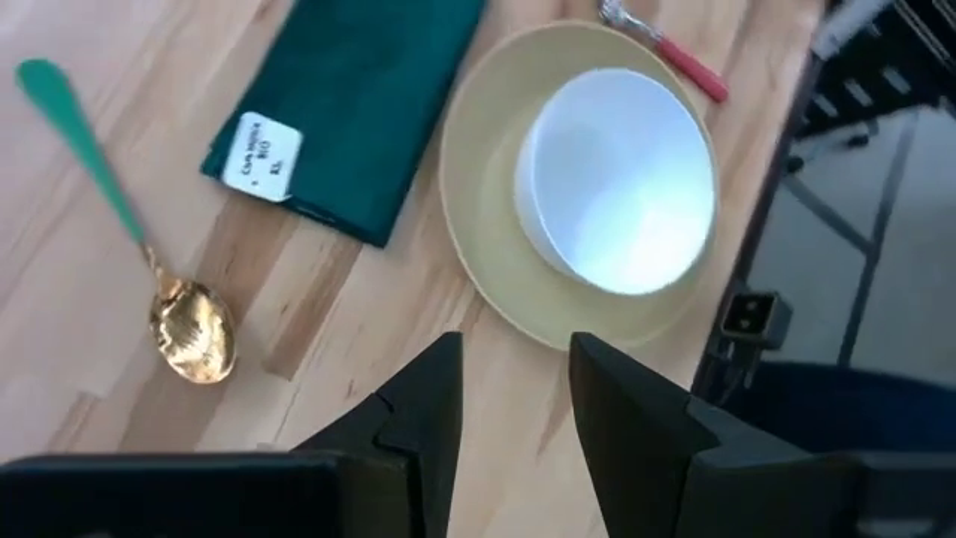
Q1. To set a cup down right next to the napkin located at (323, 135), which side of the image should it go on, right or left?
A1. Left

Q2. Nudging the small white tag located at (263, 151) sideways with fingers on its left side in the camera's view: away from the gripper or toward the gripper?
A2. Toward the gripper

